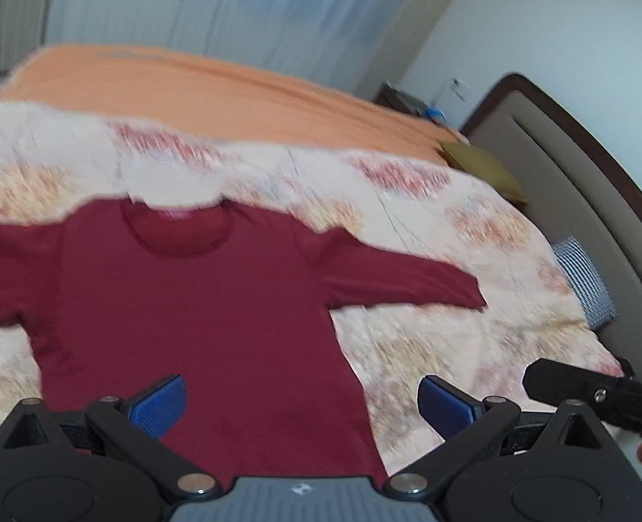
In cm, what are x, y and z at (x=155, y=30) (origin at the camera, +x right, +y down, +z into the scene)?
(-104.9, -154.5, 183.8)

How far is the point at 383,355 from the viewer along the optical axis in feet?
1.734

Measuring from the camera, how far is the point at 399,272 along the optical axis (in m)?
0.665

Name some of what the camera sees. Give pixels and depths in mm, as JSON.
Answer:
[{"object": "floral blanket", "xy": [445, 342], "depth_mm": 611}]

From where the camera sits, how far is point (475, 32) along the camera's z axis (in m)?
1.994

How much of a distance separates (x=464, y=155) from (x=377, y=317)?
1263 mm

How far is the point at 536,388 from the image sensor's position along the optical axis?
132 mm

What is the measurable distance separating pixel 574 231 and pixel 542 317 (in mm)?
855

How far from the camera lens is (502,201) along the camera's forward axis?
94.7 centimetres

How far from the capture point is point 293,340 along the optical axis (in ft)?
1.562

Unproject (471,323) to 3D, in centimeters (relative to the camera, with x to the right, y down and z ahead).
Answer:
(30.0, 11.8, 66.9)

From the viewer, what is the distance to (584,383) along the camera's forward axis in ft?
0.375

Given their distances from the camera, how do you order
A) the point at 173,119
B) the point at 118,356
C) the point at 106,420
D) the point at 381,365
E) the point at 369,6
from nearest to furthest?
1. the point at 106,420
2. the point at 118,356
3. the point at 381,365
4. the point at 173,119
5. the point at 369,6

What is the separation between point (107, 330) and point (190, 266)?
5.74 inches

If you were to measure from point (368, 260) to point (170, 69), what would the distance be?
99.9 cm

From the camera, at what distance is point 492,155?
1.758 m

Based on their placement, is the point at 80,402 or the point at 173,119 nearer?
the point at 80,402

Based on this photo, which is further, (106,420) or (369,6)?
(369,6)
